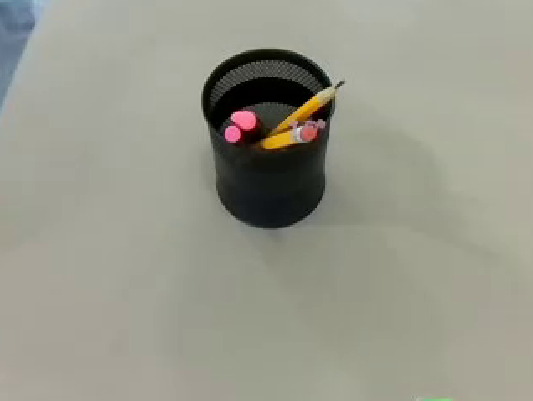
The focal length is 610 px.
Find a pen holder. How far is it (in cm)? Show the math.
Location: (267, 188)
Edge pixels: (258, 49), (290, 224)
Apparent size = √((290 − 258)² + (224 − 49)²) = 178 px
True size ≈ 12.5 cm
Distance from the camera = focal length × true size ÷ apparent size = 610 × 12.5 ÷ 178 = 42.8 cm
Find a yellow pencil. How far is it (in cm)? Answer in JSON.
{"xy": [312, 106], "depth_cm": 34.3}
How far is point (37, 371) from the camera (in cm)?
41.1
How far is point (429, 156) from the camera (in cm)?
45.8
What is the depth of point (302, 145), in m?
0.350
